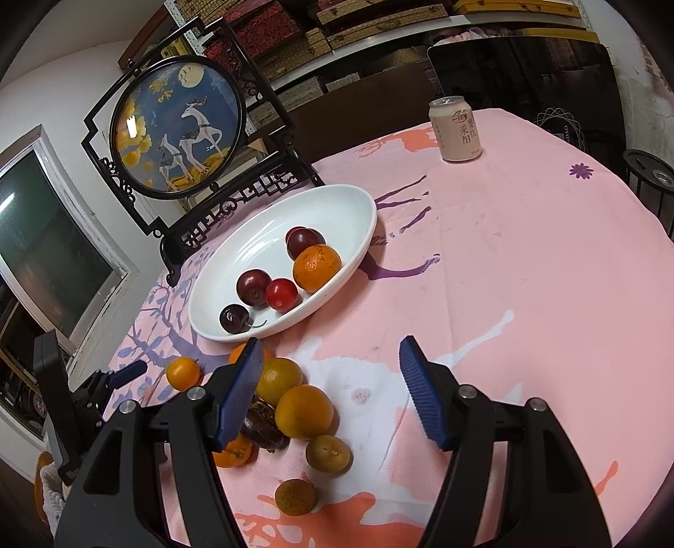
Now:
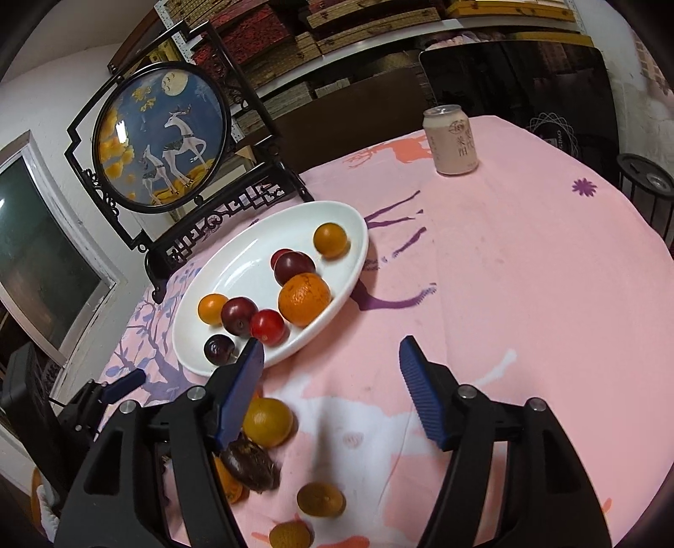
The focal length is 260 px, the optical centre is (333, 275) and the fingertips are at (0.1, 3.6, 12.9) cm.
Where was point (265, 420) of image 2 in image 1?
[276, 378]
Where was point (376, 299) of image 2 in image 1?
[384, 269]
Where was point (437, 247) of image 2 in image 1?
[441, 223]
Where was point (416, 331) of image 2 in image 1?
[420, 296]
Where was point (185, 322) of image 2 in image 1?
[201, 296]
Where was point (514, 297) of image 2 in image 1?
[511, 266]
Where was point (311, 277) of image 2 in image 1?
[323, 247]
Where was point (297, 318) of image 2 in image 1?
[310, 285]
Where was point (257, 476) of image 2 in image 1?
[267, 432]
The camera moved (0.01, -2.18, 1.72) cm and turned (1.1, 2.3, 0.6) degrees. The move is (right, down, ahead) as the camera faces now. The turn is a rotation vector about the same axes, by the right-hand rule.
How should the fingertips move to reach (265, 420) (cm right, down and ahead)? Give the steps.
In image 1: (276, 378)
Lens distortion: too large to triangulate
Estimated depth: about 14.6 cm
Right of the camera: about -4.4 cm
Down from the camera: about 9.4 cm
Offset = (right, down, depth) - fingertips = (-4.4, 9.4, 14.6) - (0.1, 3.6, 12.9) = (-4.5, 5.8, 1.7) cm
If I closed now, would that point be between the fingertips? no
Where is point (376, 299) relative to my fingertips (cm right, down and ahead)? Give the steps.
In image 1: (384, 269)
Lens distortion: small
Corrected for the turn = (384, 269) rotated by (-1.1, -2.3, -0.6) degrees = (373, 274)
Shift in y = 274 - 299 = -25 px
Pixels from centre = 274 - 275 = -1 px
Depth = (focal length * move down - pixels from centre * move ahead) / shift = (260 * (-2.18) - (-1) * 1.72) / (-25) = (-566.8 - (-1.72)) / (-25) = -565.08 / (-25) = 22.6 cm
Right of the camera = (x - centre x) * depth / focal length = (376 - 333) * 22.6 / 260 = 3.7 cm
Down from the camera = (y - centre y) * depth / focal length = (299 - 275) * 22.6 / 260 = 2.1 cm
Offset = (right, down, depth) - fingertips = (3.7, 2.1, 22.6) - (0.1, 3.6, 12.9) = (3.6, -1.5, 9.7) cm
If I closed now, would that point be between the fingertips? no
